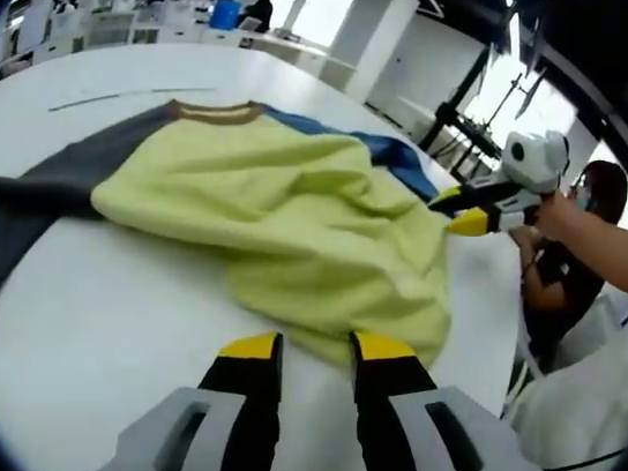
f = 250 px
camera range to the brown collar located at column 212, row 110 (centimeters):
26.7
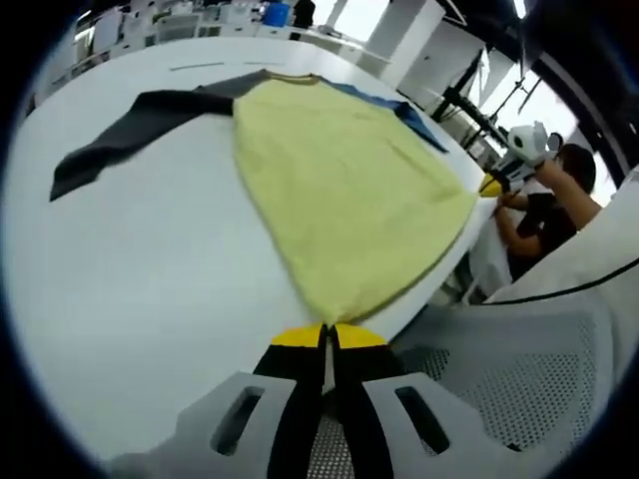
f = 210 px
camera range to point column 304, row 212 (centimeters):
17.3
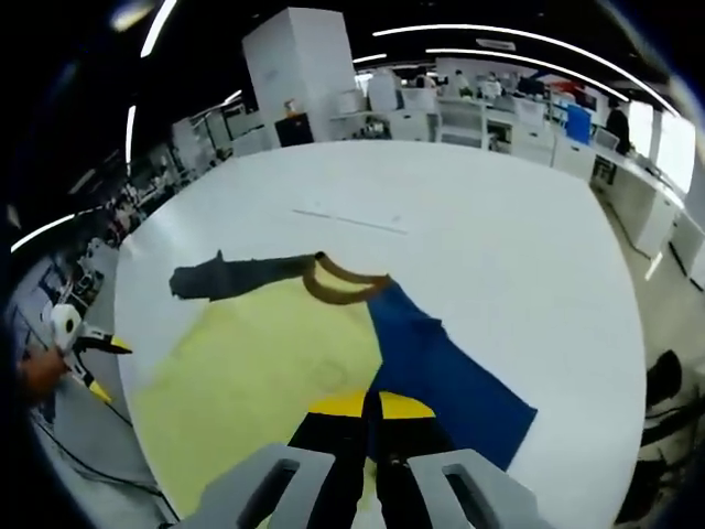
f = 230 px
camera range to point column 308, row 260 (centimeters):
35.9
